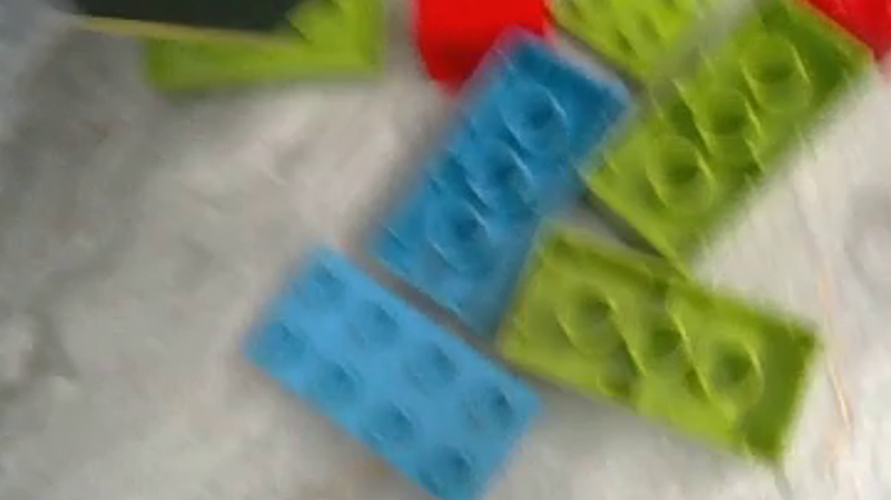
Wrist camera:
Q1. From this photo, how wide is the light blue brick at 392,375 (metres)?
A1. 0.031

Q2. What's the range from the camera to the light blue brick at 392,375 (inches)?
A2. 8.7

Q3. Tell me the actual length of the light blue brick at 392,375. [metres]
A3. 0.063

